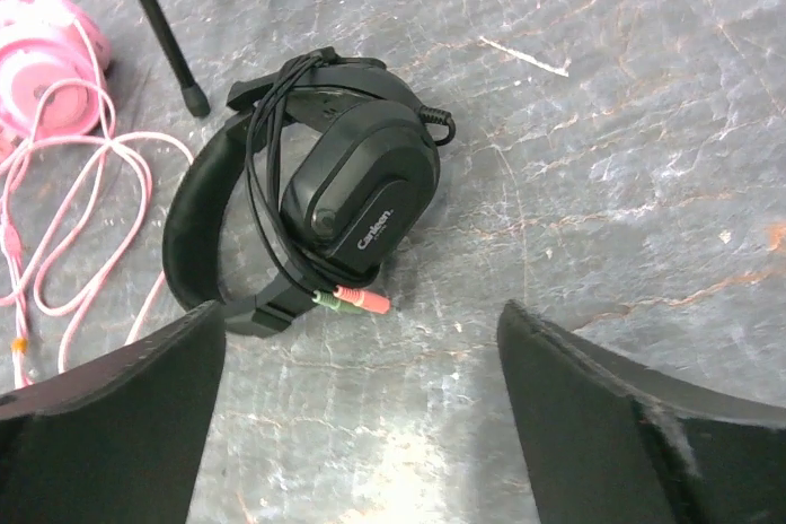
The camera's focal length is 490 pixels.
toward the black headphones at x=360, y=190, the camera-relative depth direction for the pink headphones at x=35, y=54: closer
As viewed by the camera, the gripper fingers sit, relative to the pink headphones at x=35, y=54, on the right.
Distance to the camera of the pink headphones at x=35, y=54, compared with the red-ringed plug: farther.
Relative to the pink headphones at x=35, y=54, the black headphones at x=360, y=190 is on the right in the image.
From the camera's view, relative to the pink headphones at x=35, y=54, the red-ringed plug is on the right.
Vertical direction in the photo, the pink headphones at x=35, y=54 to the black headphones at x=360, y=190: down.
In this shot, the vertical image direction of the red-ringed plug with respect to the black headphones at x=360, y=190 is down.
